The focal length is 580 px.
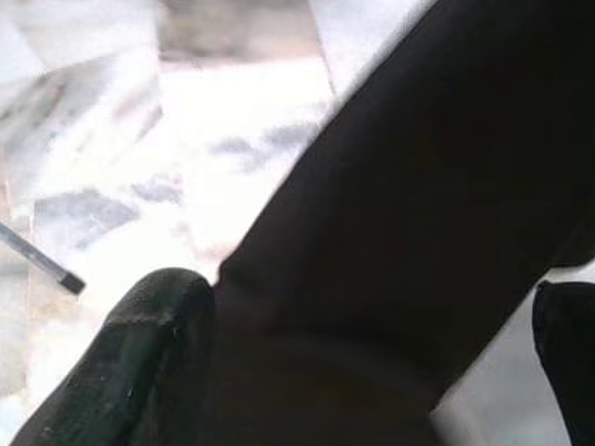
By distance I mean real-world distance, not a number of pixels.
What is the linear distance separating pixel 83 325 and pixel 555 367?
2.857ft

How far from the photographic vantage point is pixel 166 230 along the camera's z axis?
931 mm

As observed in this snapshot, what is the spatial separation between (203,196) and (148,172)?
4.71 inches

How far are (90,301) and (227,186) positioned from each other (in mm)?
278

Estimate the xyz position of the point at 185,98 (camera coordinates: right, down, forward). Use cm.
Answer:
(-20.3, -22.6, 106.8)

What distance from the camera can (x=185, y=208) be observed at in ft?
3.100

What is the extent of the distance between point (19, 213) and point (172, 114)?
1.026ft

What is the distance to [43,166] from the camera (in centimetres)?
104.8

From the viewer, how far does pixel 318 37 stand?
1.086 meters

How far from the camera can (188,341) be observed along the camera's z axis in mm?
81

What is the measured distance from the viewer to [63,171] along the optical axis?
1.034m

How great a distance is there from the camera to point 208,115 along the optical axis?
1.038m

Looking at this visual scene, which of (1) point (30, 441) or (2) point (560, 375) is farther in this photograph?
(2) point (560, 375)

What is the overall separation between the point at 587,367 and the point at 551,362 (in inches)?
0.54

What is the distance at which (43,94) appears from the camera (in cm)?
114.6

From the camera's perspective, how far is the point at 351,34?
1.075m

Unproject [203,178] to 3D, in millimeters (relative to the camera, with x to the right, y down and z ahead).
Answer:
(-155, -73, 970)

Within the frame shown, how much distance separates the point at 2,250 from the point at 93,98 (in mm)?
331

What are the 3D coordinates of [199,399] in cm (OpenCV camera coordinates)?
(-1.5, 2.7, 8.7)
